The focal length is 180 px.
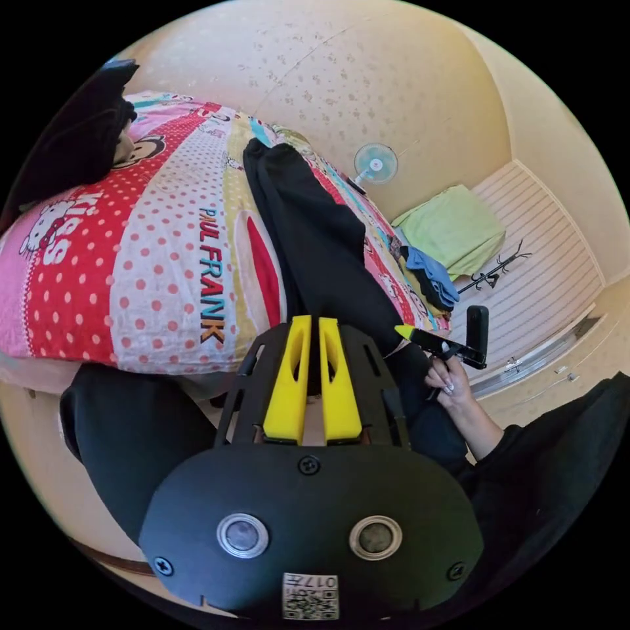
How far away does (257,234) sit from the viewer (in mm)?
224

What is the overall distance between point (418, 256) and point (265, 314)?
823 mm

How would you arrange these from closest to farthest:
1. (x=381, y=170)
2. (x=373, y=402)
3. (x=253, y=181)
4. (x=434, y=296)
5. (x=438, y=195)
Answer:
1. (x=373, y=402)
2. (x=253, y=181)
3. (x=434, y=296)
4. (x=381, y=170)
5. (x=438, y=195)

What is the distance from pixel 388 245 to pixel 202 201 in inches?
34.08

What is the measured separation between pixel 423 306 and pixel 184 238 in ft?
2.701

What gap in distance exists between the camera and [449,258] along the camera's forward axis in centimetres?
157.7

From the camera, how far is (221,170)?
0.814 ft

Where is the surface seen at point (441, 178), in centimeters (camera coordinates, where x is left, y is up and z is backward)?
(-137.1, 158.6, -139.9)

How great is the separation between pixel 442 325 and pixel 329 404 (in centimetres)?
97.3

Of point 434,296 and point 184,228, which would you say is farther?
point 434,296

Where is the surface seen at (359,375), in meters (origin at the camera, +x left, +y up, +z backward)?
(-0.019, -0.025, -0.083)

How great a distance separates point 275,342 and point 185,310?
9.5 centimetres

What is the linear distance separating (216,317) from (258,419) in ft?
0.384

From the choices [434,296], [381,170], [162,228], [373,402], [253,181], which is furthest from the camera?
[381,170]

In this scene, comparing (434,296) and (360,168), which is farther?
(360,168)

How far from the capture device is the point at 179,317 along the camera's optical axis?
0.419 feet

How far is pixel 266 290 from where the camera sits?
0.195 meters

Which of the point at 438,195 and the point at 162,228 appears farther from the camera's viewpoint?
the point at 438,195

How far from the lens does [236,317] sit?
164 millimetres

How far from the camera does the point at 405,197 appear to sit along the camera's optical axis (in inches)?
63.64

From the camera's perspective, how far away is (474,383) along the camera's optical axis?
1.322m

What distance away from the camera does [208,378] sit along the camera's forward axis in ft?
0.577

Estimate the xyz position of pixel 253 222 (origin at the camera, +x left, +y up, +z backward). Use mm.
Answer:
(90, 141, -232)
